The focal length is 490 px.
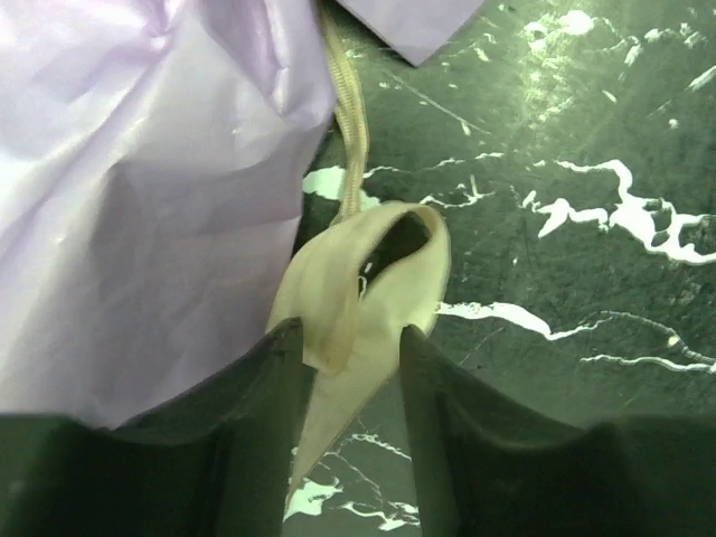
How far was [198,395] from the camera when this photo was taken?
0.288 feet

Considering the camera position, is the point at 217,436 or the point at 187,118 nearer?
the point at 217,436

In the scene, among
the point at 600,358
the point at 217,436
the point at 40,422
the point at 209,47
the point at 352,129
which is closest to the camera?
the point at 40,422

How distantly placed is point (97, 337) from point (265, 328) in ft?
0.168

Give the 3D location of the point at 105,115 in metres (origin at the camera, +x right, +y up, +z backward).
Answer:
(-0.054, 0.033, -0.103)

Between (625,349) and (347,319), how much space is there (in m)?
0.106

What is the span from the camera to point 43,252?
88mm

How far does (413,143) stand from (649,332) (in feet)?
0.349

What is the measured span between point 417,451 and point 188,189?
0.246ft

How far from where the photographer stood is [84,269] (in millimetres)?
92

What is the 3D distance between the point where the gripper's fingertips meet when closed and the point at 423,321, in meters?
0.026

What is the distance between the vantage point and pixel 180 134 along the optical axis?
9.4 centimetres

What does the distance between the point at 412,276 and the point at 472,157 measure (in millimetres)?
42

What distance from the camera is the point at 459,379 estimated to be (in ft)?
0.316

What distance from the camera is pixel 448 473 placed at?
0.072 metres

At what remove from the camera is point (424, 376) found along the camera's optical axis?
98 millimetres

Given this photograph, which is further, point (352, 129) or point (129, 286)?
point (352, 129)

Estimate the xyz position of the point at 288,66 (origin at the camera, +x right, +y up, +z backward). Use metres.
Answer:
(-0.015, 0.044, -0.106)

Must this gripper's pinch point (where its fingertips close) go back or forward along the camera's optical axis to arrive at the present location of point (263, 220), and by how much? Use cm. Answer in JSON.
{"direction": "back", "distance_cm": 2.5}

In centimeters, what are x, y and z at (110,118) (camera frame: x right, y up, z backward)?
(-4.7, 2.9, -9.2)

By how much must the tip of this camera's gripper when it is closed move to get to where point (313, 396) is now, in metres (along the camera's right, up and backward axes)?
(-0.012, -0.023, -0.010)

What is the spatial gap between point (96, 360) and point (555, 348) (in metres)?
0.144

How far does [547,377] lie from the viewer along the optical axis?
17.4 centimetres

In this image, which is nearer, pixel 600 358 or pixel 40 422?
pixel 40 422

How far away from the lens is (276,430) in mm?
100

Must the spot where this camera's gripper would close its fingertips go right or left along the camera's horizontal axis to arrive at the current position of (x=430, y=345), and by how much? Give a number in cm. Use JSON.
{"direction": "right", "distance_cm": 2.1}

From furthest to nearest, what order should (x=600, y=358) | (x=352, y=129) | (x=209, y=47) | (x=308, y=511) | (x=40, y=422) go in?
(x=308, y=511) > (x=600, y=358) > (x=352, y=129) > (x=209, y=47) > (x=40, y=422)
